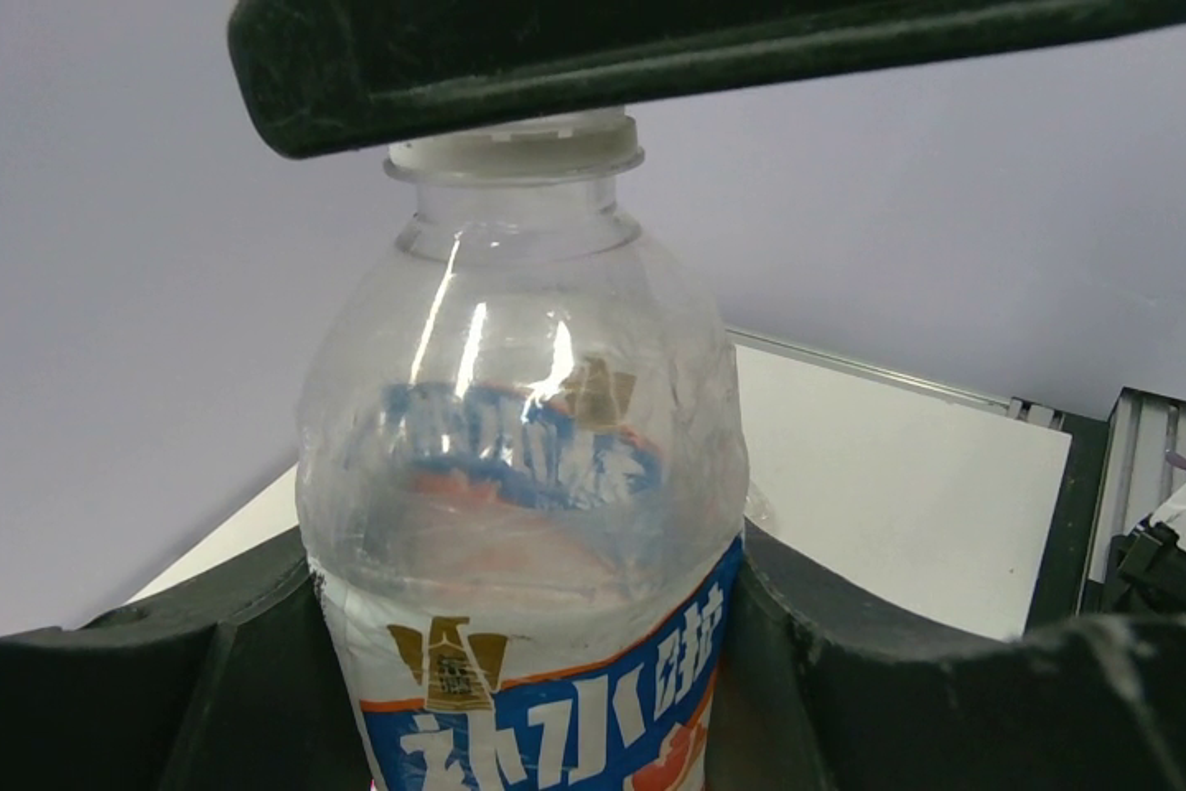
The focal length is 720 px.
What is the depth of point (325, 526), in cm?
8.7
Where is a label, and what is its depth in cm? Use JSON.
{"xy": [491, 704], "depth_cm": 8.5}
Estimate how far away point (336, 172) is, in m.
0.74
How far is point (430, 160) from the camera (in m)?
0.08
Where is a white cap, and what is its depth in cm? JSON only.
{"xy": [574, 144], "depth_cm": 7.9}
